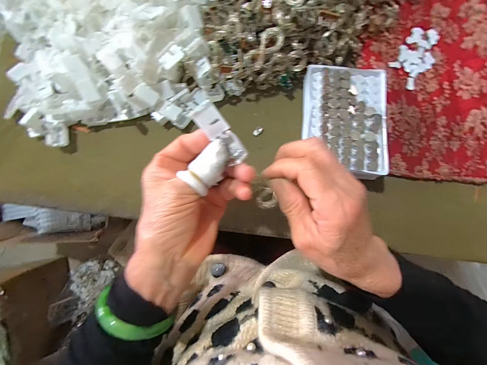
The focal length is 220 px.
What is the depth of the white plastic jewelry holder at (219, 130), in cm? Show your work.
Edge pixels: (198, 105), (240, 163)
Real span ≈ 5.8 cm
Span in the image = √((240 − 198)² + (163 − 105)²) = 72 px
Depth = focal length × real span / span in the image = 220 × 5.8 / 72 = 17.7 cm
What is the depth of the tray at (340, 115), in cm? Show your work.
Edge pixels: (359, 69), (359, 179)
Real span ≈ 13.2 cm
Span in the image = 179 − 69 = 110 px
Depth = focal length × real span / span in the image = 220 × 13.2 / 110 = 26.4 cm
